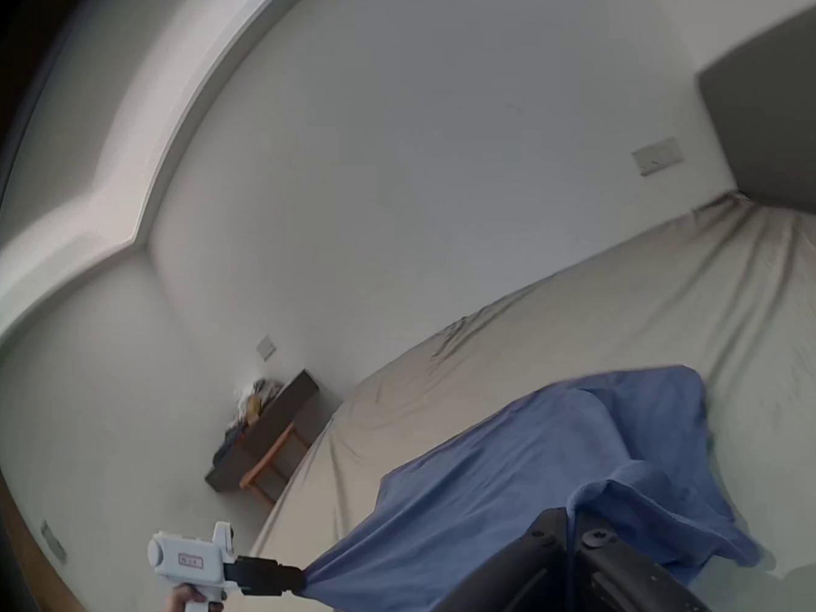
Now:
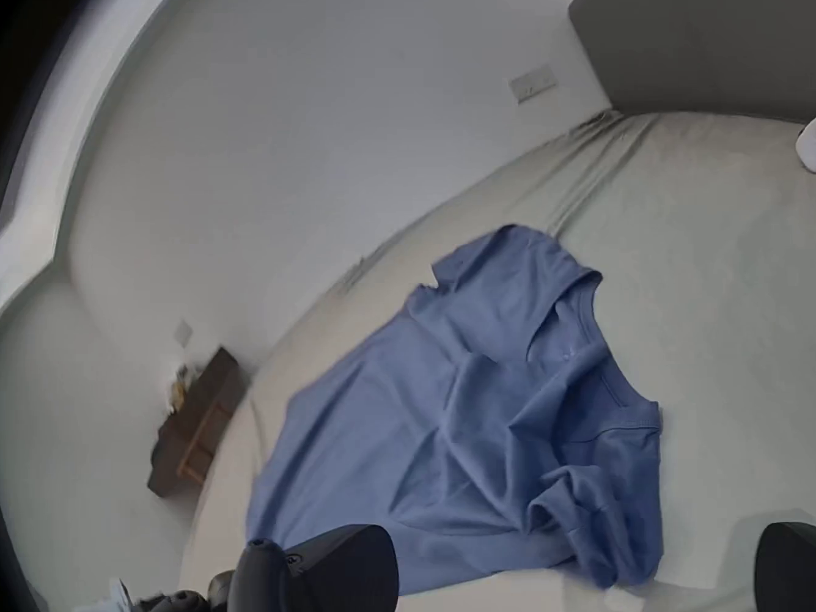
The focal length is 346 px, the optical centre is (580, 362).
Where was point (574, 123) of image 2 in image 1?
[698, 203]
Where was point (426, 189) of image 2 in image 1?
[539, 258]
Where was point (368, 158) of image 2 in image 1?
[480, 217]
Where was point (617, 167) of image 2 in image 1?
[769, 298]
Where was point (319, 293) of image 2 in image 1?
[416, 343]
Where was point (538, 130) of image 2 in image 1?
[660, 208]
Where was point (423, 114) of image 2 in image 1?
[541, 177]
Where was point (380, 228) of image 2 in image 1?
[487, 291]
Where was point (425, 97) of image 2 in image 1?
[544, 160]
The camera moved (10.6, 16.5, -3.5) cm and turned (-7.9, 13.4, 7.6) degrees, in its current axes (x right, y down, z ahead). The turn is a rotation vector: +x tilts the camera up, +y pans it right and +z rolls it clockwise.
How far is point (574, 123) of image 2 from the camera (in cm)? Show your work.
In image 1: (698, 203)
Lens distortion: too large to triangulate
Estimated depth ≈ 120.9 cm
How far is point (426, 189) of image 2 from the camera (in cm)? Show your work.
In image 1: (539, 258)
Lens distortion: too large to triangulate
Estimated depth ≈ 120.1 cm
